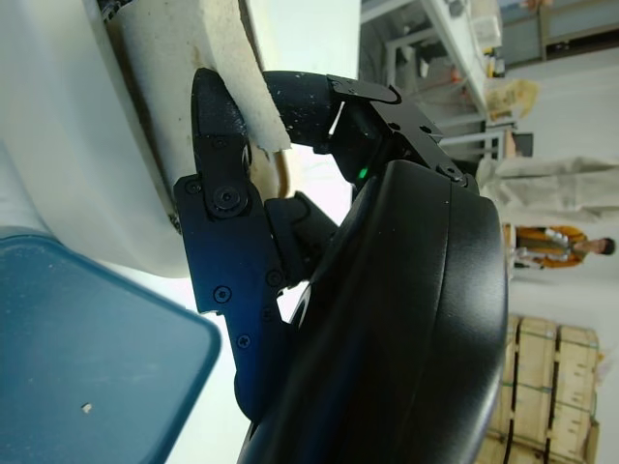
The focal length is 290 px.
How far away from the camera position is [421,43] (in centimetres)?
260.2

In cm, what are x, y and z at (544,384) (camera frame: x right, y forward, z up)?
(218.4, 253.3, -140.3)

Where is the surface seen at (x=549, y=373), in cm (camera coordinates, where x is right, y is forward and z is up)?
(223.6, 253.3, -130.8)

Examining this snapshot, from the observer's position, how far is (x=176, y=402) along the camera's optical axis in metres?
0.32

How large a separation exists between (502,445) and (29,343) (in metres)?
3.66

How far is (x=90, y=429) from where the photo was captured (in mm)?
259

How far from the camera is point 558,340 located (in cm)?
257.8

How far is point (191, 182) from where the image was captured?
0.08 metres

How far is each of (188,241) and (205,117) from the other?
3.7 cm

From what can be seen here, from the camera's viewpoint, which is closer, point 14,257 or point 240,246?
point 240,246

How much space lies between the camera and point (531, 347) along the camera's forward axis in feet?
8.85

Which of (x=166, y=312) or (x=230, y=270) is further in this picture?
(x=166, y=312)

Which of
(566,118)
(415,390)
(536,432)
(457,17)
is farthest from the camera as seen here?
(566,118)

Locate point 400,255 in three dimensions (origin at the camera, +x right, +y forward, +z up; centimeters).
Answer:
(2.1, 5.9, -0.6)

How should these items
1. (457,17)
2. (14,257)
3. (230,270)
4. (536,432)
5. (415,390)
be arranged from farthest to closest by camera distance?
(536,432), (457,17), (14,257), (230,270), (415,390)

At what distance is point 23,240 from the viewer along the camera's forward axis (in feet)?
0.73

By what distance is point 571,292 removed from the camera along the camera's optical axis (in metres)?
2.79

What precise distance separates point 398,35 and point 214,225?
3.22 meters

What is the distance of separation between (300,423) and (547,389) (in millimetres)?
3573

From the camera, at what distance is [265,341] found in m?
0.07

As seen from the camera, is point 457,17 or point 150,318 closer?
point 150,318

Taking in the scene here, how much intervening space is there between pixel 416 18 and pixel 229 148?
3193 mm
